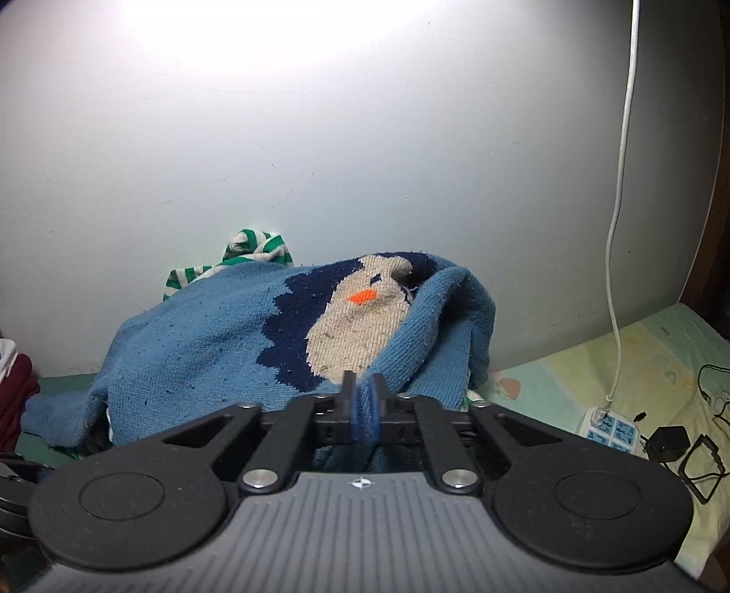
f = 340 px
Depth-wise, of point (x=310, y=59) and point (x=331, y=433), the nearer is point (x=331, y=433).
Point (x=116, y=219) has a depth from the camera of 26.2 centimetres.
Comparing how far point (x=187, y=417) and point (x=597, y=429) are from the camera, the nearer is point (x=187, y=417).
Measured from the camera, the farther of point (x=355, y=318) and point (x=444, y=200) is point (x=444, y=200).
